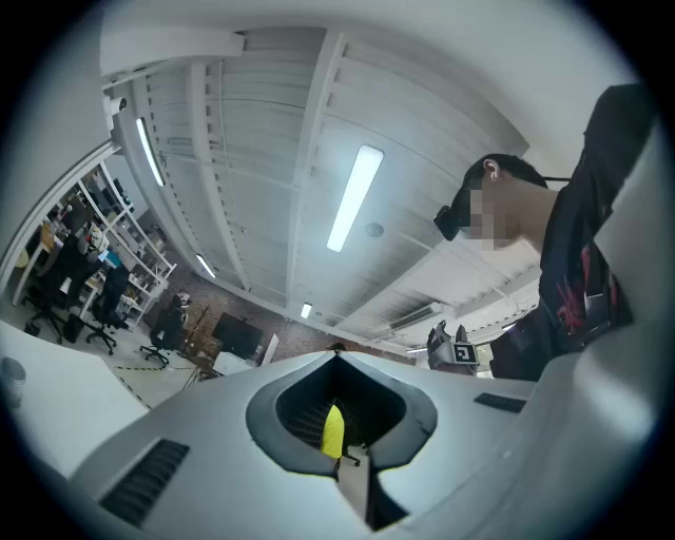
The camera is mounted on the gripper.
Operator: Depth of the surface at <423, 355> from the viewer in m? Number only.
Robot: 4.76
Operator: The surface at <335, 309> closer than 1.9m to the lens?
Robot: nope
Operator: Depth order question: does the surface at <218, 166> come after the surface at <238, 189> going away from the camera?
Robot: nope
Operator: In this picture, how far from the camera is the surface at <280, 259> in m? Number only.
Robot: 3.16
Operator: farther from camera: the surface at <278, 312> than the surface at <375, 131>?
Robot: yep
